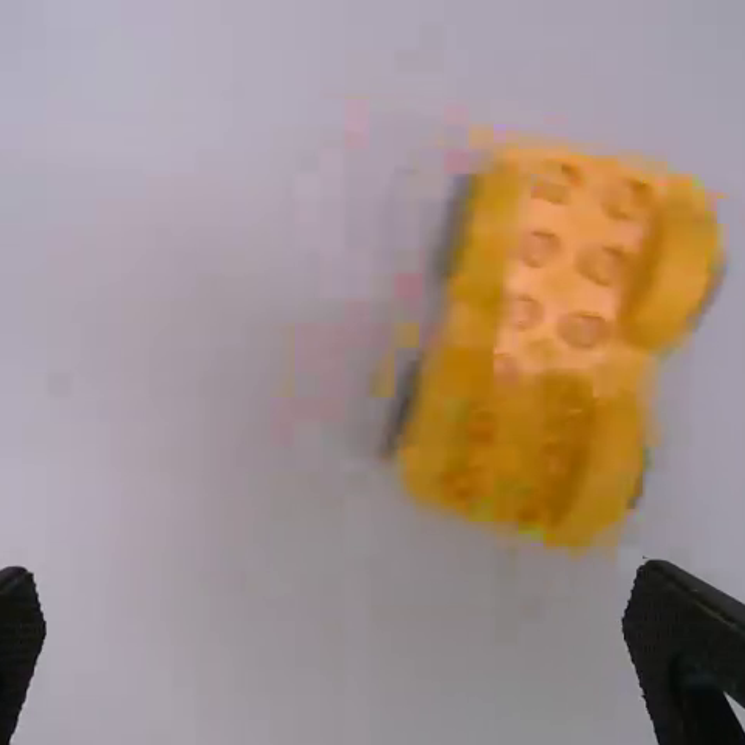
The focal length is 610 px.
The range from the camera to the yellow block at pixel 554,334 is 12.7 cm.
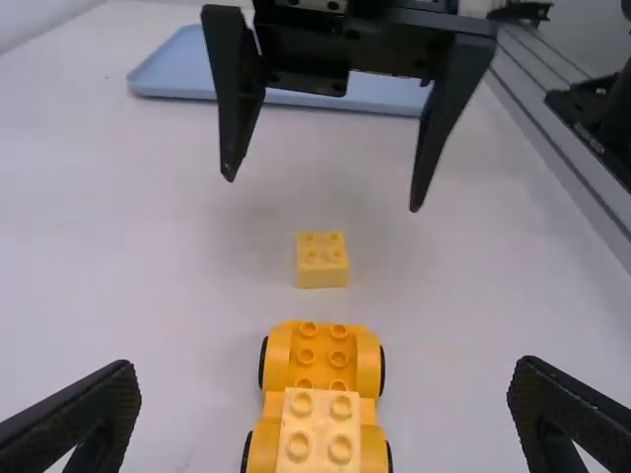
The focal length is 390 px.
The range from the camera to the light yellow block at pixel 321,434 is 14.9 cm.
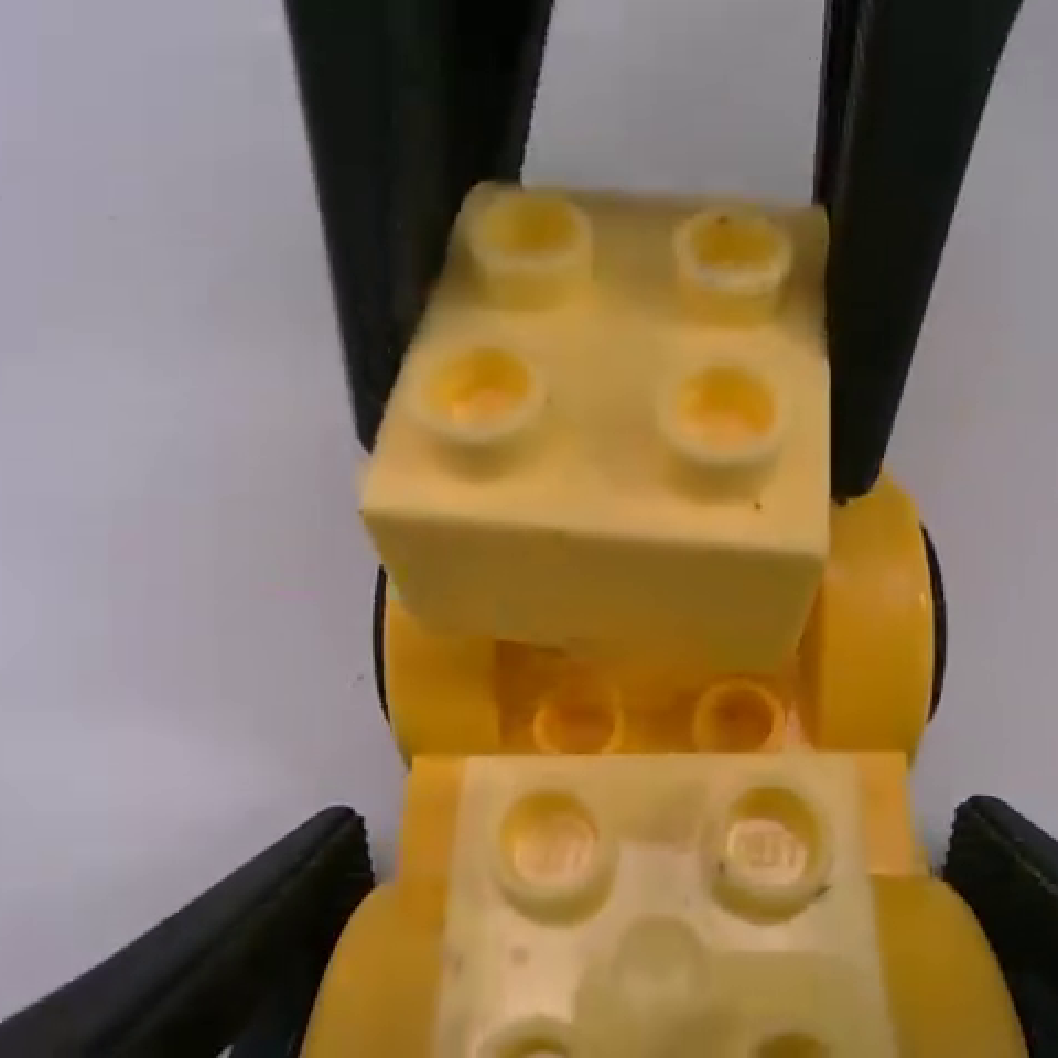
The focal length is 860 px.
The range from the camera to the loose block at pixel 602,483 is 6.1 cm.
